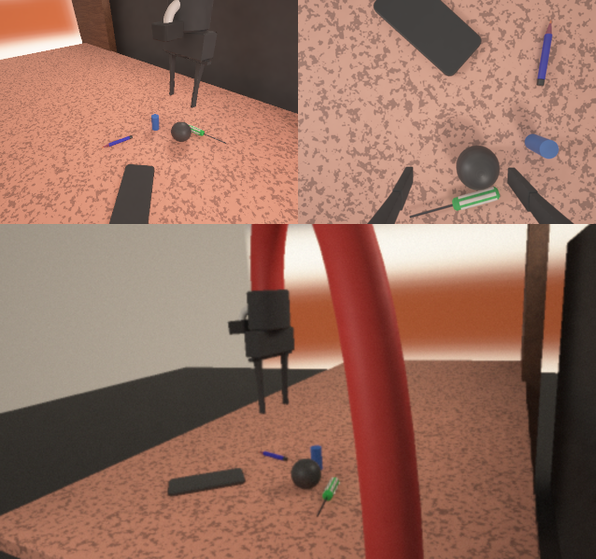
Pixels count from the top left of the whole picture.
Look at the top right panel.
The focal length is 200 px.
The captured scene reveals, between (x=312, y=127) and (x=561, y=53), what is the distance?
373mm

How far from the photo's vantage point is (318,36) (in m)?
0.285

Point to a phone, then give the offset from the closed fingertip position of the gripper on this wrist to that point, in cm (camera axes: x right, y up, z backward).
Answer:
(431, 31), offset (-3.0, 15.3, -14.3)

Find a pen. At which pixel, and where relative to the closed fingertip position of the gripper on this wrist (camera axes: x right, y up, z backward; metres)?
[545, 56], offset (0.126, 0.118, -0.143)

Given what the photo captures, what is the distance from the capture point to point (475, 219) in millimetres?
297

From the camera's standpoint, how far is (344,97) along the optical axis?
0.948 ft

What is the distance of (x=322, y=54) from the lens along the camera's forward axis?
0.286 meters

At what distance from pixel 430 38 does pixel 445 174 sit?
19.6 cm

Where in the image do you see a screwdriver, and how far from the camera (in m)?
[469, 200], 0.277 m

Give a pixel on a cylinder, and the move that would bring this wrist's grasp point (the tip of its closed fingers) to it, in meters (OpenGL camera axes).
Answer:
[542,146], offset (0.107, 0.000, -0.111)

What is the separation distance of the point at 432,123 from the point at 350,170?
0.138 m

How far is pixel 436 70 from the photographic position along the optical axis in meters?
0.287

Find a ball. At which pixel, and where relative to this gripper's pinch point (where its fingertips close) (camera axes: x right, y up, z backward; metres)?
(477, 167), offset (0.028, -0.024, -0.104)

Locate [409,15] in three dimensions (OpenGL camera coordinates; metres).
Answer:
(-0.051, 0.132, -0.276)

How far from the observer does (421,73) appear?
0.943 feet

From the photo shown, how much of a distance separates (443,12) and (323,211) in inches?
13.21

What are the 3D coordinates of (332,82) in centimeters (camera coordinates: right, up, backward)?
(-16.4, 4.2, -28.8)

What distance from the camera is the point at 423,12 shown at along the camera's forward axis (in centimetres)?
27.5

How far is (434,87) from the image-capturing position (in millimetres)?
288
